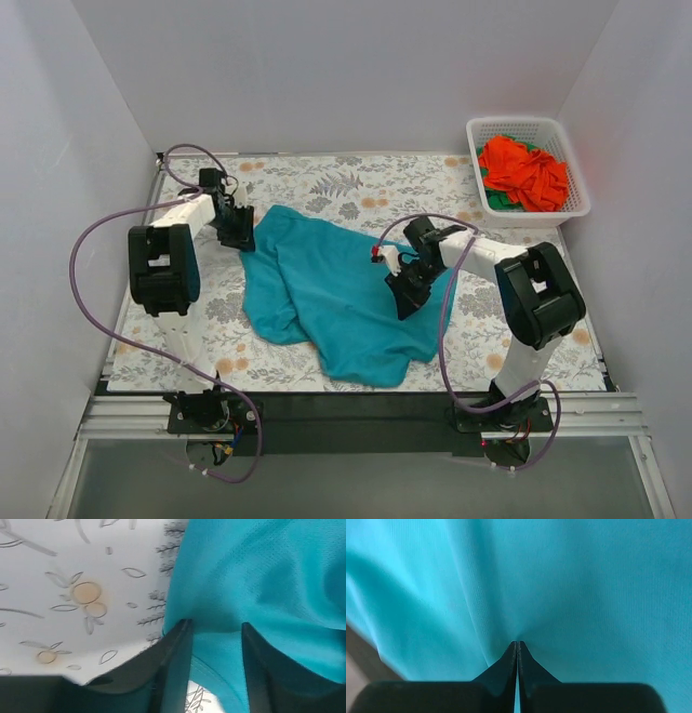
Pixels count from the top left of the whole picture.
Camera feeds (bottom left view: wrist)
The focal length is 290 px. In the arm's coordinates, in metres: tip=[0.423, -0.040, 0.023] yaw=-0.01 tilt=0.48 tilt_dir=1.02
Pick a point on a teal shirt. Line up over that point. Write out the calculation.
Teal shirt: pixel (320, 522)
Where the gripper would land: (212, 622)
Offset right in the picture ≈ 0.050 m
Offset up in the picture ≈ 0.052 m
Picture right, in the arm's axes = (cos(yaw), sin(yaw)) = (cos(-0.01), sin(-0.01)) = (1.000, -0.010)
Picture up, in the arm's axes = (-sin(yaw), cos(yaw)) = (0.010, 1.000)
Move = offset right × picture right + offset up × picture up = 0.050 × (1.000, -0.010) + 0.052 × (0.010, 1.000) = (0.051, 0.051) m
New position = tip + move = (0.423, -0.040) + (0.051, 0.051) = (0.474, 0.011) m
Distance to move = √(0.051² + 0.051²) = 0.072 m
Lined up before moving (within 0.02 m)? 0.072 ≥ 0.02, so no
